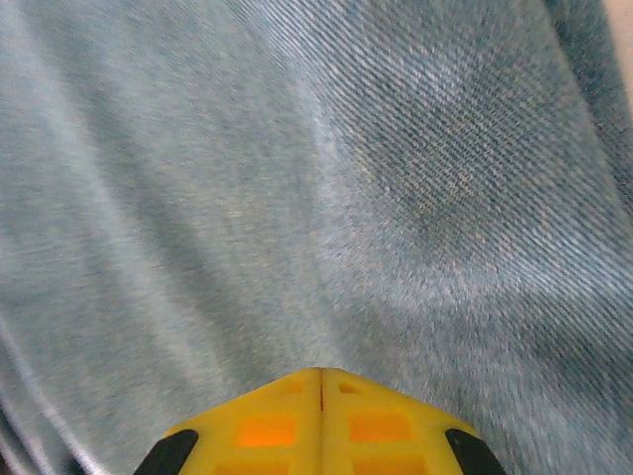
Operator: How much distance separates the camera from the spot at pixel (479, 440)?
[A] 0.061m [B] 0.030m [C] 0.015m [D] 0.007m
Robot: A
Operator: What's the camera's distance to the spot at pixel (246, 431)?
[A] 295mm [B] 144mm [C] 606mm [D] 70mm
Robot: D
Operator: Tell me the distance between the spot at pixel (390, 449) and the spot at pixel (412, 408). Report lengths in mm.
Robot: 14mm
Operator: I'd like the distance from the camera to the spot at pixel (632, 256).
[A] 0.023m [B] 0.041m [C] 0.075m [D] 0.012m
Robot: C
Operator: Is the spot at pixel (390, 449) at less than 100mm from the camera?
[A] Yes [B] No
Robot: A
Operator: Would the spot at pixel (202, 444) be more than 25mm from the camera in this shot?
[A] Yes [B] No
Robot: A
